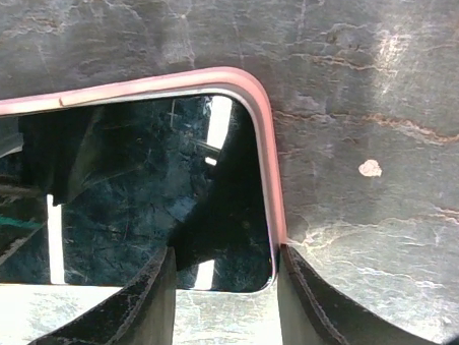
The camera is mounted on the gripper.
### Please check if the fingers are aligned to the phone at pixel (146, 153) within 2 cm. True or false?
false

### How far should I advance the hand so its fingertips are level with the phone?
2.3 cm

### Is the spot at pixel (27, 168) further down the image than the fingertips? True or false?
false

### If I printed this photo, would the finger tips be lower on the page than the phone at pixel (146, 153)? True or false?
true

